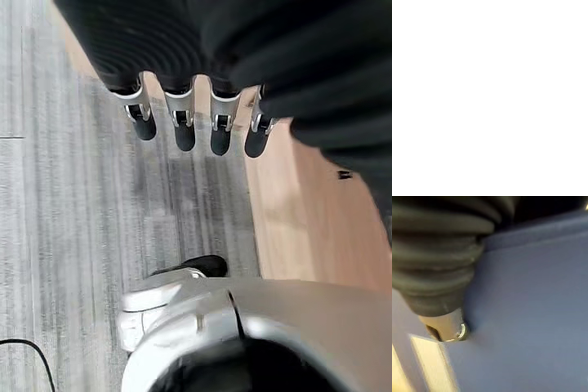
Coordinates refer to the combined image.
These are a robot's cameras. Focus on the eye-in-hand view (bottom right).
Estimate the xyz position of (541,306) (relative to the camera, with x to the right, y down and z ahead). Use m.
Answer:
(0.026, 0.006, 0.065)

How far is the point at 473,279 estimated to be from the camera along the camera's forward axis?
0.070m

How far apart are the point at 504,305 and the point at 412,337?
106mm

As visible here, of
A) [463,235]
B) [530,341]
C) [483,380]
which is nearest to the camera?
[463,235]

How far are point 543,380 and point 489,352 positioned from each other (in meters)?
0.038

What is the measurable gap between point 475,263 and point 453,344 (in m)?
0.067

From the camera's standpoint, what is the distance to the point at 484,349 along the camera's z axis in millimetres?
88

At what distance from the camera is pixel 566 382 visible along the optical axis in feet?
0.236

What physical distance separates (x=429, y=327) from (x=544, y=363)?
6.9 centimetres

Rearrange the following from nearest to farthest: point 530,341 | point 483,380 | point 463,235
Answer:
point 463,235 → point 530,341 → point 483,380

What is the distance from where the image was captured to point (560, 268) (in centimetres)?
5.8

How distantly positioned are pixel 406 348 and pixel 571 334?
156 mm

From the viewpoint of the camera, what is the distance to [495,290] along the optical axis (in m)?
0.072

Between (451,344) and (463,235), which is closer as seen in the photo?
(463,235)

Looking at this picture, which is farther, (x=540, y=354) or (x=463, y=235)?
(x=540, y=354)

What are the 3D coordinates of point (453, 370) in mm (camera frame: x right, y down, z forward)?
(-31, 65, 109)

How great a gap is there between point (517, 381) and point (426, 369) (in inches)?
3.80

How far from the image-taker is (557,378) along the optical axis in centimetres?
7.3

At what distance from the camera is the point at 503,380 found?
0.090m

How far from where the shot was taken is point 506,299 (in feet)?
0.233

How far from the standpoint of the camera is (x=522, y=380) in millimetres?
84

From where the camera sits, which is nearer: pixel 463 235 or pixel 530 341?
pixel 463 235

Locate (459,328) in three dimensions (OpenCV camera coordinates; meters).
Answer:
(-0.018, 0.020, 0.075)
